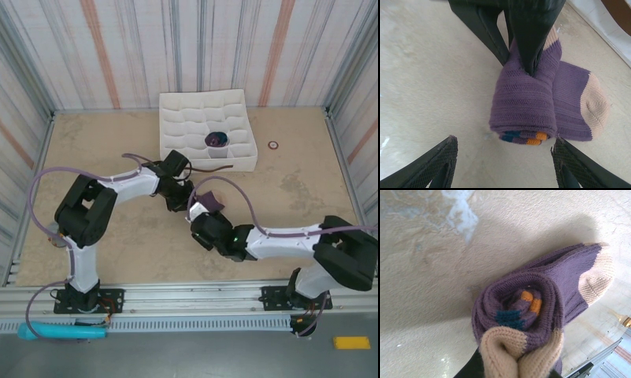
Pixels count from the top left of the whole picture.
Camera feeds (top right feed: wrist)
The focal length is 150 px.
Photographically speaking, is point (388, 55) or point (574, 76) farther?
point (574, 76)

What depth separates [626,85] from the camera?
217 millimetres

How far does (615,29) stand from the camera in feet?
0.66

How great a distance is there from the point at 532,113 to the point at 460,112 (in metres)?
0.06

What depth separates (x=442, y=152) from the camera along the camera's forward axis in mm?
74

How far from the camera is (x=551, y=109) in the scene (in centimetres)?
12.1

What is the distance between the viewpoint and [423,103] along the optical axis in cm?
12.9

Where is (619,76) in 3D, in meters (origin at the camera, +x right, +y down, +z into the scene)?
(0.163, -0.023, 0.217)

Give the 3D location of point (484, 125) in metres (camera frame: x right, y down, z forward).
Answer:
(-0.018, 0.029, 0.141)

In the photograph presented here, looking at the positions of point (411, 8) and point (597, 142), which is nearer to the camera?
point (411, 8)

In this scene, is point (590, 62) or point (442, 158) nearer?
point (442, 158)

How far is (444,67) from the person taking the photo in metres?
0.14

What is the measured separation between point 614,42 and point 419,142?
0.27 m

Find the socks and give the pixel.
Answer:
[523, 105]

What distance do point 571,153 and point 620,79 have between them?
20.1cm

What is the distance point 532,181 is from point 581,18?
224 mm

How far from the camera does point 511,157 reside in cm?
14.1

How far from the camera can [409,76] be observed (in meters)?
0.13
